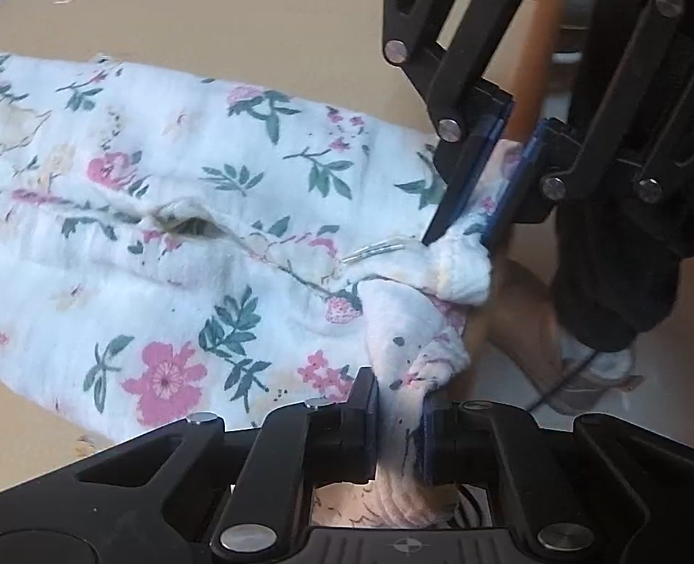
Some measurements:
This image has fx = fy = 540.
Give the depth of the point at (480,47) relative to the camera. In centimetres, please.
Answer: It's 13.3cm away.
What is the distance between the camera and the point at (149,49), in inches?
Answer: Approximately 10.2in.
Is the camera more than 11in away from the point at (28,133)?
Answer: No.
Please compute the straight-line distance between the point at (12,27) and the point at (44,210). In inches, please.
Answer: I get 7.3in.
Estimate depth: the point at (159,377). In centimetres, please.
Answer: It's roughly 17.6cm from the lens.
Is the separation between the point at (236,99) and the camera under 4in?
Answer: No.
